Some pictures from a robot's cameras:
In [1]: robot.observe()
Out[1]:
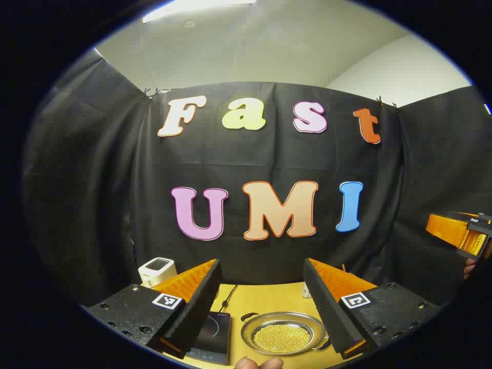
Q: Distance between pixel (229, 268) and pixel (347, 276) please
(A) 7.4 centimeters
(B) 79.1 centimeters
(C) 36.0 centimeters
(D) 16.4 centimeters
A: B
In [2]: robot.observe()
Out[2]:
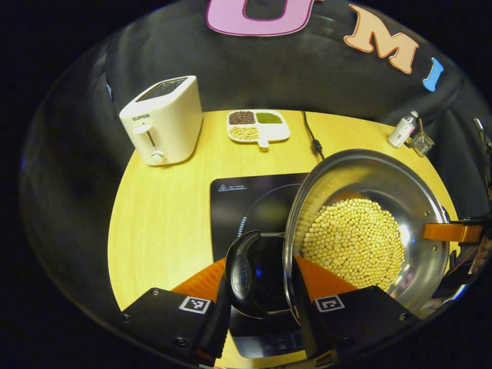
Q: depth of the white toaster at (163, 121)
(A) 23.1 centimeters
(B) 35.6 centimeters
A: A
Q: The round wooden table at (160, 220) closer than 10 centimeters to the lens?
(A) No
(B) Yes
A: A
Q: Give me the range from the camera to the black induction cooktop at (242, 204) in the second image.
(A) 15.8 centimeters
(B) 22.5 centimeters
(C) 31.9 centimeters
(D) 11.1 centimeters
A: B
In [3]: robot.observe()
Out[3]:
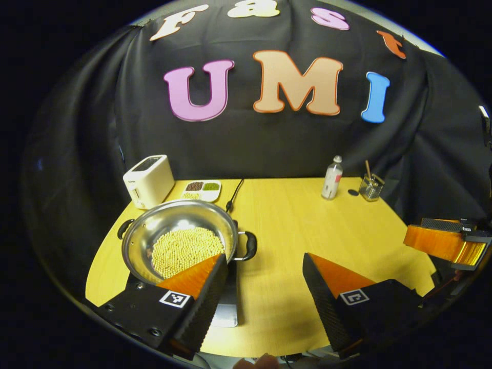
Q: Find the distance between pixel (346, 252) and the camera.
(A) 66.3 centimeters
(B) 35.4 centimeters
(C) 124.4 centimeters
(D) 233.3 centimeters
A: B
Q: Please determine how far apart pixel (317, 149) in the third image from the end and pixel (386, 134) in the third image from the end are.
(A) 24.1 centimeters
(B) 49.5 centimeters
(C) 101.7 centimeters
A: B
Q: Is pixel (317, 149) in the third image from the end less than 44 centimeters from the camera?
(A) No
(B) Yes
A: A
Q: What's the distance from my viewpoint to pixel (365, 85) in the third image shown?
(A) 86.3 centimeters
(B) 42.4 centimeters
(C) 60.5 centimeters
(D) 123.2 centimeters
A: B
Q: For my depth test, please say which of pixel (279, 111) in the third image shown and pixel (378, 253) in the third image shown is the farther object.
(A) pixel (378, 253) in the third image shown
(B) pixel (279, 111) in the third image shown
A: B
